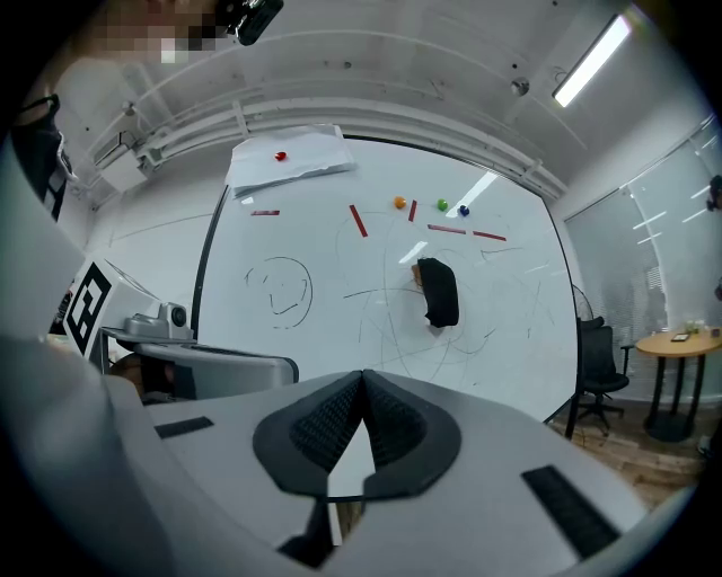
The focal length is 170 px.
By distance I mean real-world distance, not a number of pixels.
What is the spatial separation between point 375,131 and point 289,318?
66.10 inches

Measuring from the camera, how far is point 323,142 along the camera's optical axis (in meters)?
0.379

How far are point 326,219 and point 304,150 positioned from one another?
0.240m

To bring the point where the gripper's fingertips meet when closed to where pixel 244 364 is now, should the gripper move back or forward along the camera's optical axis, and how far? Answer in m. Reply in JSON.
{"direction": "back", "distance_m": 0.024}

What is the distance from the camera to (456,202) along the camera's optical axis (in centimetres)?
39.2

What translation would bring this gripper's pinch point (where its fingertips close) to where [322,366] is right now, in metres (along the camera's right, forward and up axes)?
(-0.061, 0.159, -0.082)

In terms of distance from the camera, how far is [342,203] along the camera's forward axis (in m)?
0.341

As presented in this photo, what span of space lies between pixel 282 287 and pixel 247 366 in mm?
221

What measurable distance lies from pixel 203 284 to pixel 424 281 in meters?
0.420

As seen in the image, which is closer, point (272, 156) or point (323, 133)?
point (272, 156)

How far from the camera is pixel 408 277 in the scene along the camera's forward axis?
321mm

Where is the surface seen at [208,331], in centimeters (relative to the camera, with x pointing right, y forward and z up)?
(-28.8, 24.8, -8.6)

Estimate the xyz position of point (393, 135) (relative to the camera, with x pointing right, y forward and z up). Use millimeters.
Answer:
(272, 1208, 1340)

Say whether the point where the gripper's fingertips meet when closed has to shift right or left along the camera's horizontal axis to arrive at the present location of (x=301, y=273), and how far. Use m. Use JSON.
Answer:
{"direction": "left", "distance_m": 0.103}

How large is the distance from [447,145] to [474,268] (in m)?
1.680

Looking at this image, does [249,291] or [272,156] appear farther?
[272,156]

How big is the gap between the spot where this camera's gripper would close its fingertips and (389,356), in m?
0.198

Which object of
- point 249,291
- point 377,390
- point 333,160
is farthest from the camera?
point 333,160

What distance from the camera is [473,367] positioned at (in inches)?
11.69

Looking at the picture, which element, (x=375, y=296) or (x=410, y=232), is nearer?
(x=375, y=296)

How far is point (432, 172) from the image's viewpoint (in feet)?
1.339

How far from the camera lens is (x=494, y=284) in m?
0.349

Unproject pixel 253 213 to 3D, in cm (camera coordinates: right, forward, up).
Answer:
(-23.3, 31.1, 15.5)

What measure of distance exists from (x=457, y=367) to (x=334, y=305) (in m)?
0.269

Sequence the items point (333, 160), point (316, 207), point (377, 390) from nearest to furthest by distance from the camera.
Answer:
1. point (377, 390)
2. point (316, 207)
3. point (333, 160)

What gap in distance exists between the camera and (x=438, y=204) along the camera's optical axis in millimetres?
372

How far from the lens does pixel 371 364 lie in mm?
276
